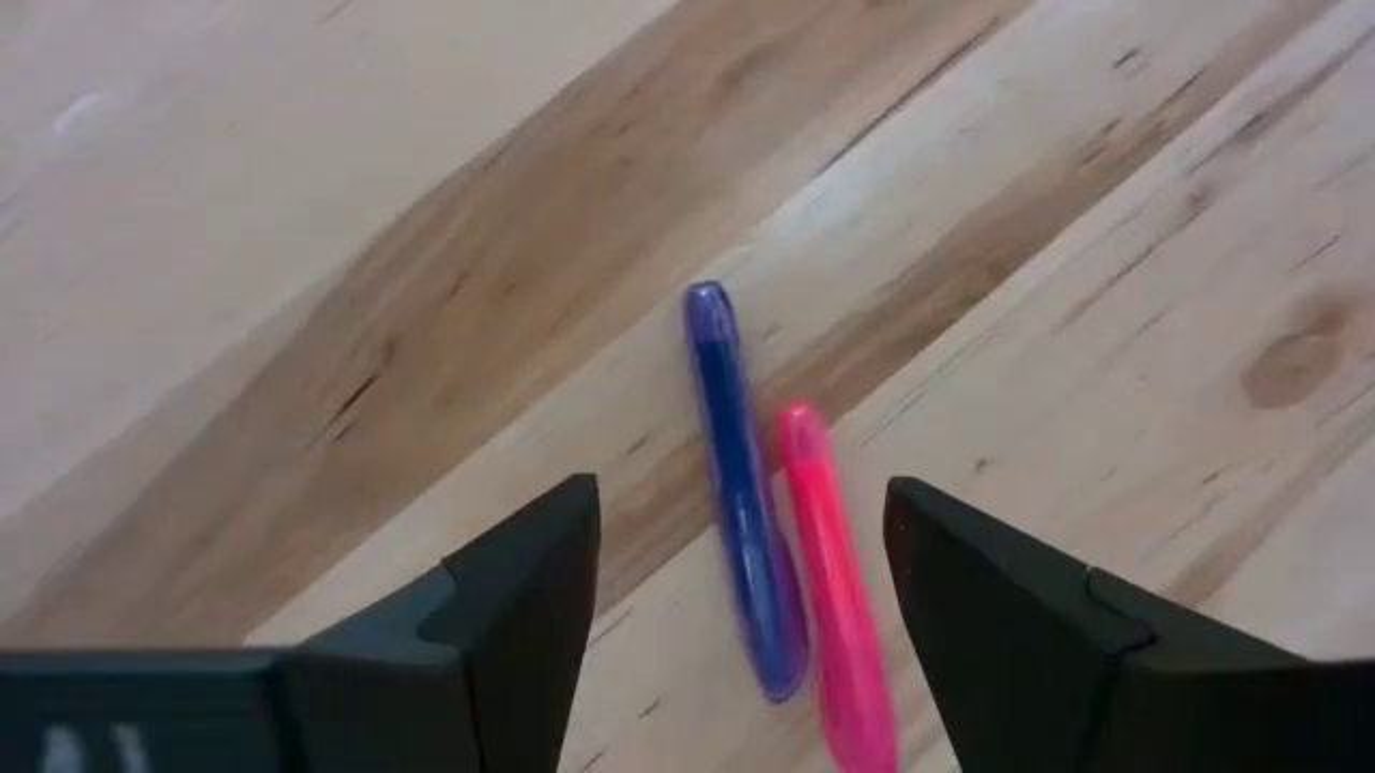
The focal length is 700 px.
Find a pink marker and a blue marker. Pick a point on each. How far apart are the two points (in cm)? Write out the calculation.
Pink marker: at (856, 701), depth ≈ 15.2 cm
Blue marker: at (757, 548), depth ≈ 14.5 cm
Difference in the image plane ≈ 4.2 cm
Depth difference = 15.2 − 14.5 = 0.7 cm
Total distance = √(difference in the image plane² + depth difference²) = √(4.2² + 0.7²) = 4.3 cm
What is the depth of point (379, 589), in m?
0.139
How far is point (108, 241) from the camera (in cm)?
12.4
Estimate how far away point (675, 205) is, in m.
0.141
